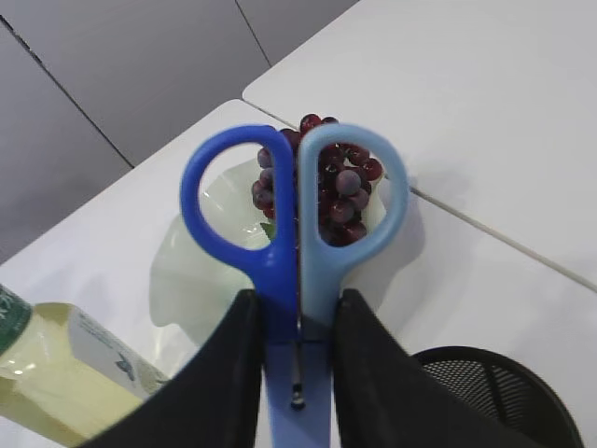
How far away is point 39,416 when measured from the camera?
0.27 m

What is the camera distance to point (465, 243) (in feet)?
1.16

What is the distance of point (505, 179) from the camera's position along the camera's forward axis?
381mm

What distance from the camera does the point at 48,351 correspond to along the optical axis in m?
0.26

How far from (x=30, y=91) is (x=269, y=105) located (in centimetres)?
57.3

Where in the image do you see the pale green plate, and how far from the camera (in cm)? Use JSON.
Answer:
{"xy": [201, 271], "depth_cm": 43.3}

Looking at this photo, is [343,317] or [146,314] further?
[146,314]

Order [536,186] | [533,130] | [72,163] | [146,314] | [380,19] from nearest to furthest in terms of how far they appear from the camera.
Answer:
[536,186] < [533,130] < [146,314] < [380,19] < [72,163]

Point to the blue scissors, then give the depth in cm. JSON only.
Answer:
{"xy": [283, 215], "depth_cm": 10.6}

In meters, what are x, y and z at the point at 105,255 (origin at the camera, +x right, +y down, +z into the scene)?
(-0.245, 0.061, 0.580)

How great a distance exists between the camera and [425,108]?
1.638 feet

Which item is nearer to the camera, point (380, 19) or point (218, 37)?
point (380, 19)

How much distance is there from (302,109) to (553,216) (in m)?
0.37

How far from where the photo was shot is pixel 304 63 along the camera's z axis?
2.395 feet

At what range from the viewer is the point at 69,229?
2.229 feet

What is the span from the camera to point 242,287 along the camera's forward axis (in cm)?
42.5

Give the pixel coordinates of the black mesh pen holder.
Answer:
(494, 393)

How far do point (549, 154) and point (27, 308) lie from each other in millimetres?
395

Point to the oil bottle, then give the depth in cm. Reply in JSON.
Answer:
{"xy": [56, 365], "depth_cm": 26.5}

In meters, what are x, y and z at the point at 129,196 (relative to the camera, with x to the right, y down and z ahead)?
(-0.250, -0.015, 0.671)

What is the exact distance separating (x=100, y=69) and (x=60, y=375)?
88.5 cm
